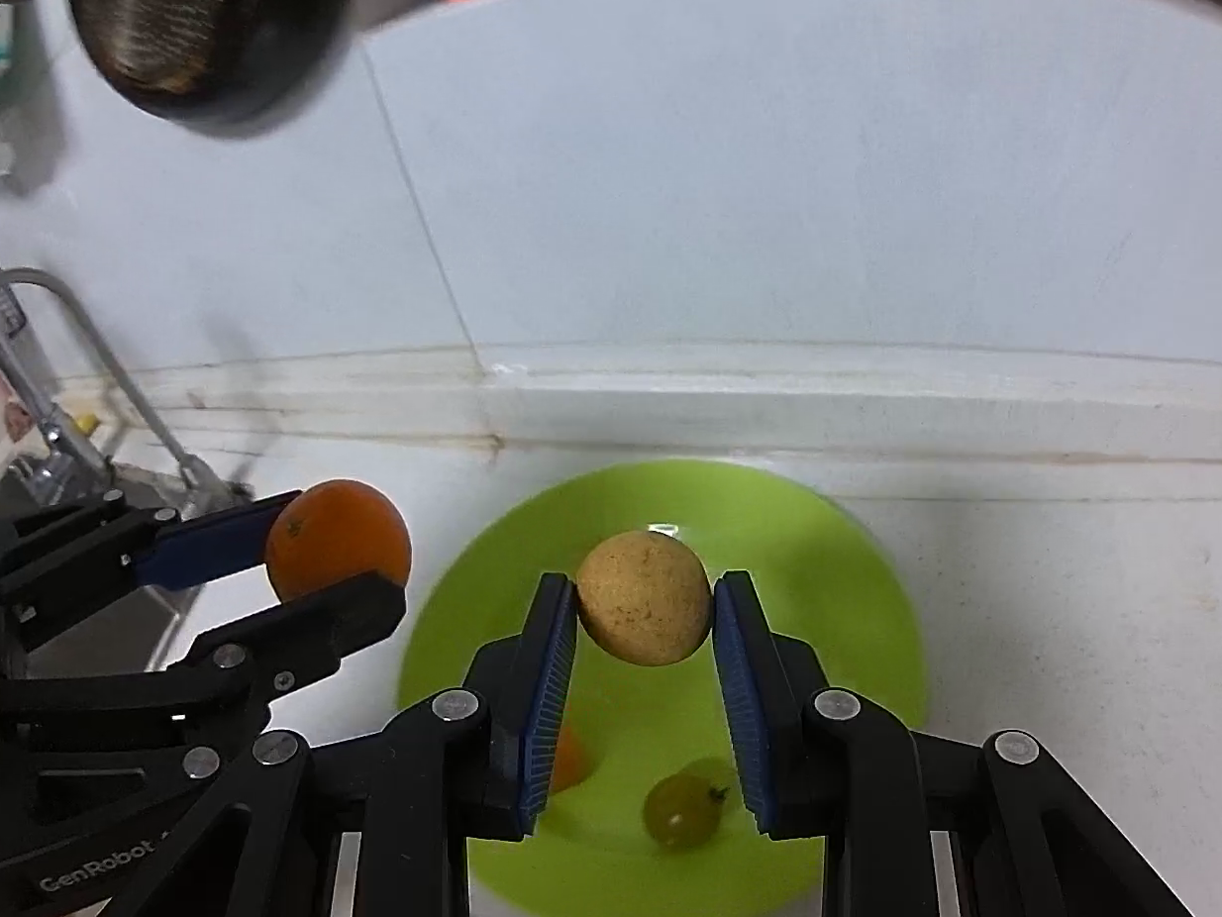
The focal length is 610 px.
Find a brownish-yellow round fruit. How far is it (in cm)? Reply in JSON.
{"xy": [643, 586], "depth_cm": 10.8}
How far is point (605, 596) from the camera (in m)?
0.11
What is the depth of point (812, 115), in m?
0.21
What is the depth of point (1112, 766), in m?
0.17
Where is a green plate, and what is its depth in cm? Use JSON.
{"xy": [587, 868], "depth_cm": 18.0}
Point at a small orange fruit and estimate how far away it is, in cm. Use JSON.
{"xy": [340, 529], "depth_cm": 13.7}
